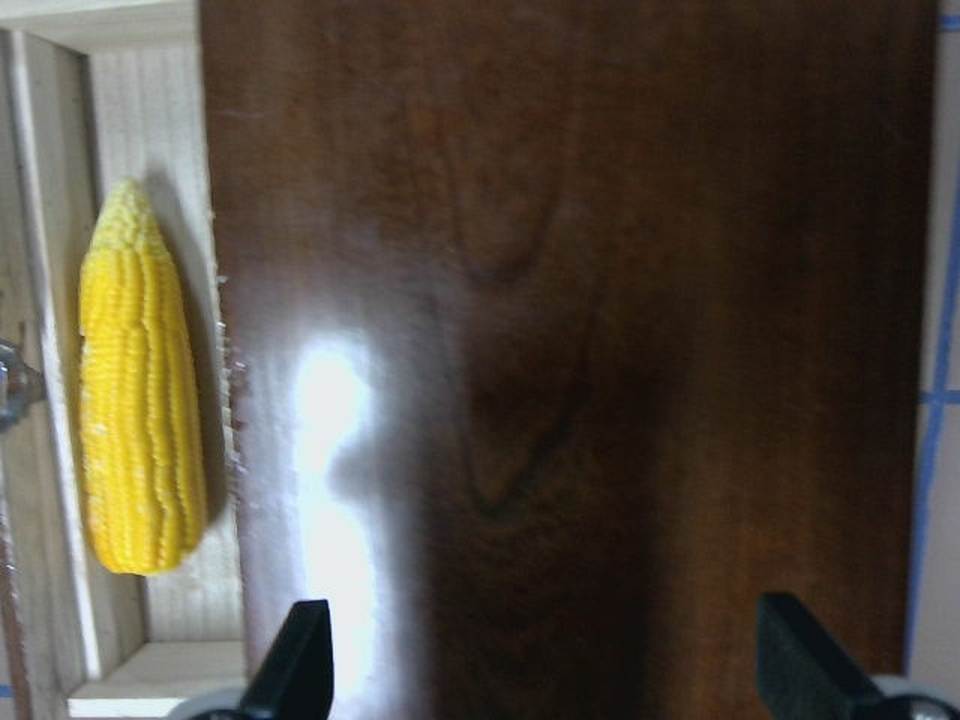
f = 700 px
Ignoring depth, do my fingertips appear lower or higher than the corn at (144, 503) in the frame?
lower
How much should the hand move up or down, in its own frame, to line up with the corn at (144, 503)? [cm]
2.6 cm down
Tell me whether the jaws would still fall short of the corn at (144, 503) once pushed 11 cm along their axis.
yes
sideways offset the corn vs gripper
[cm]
17.1 cm left
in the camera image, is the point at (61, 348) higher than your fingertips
yes
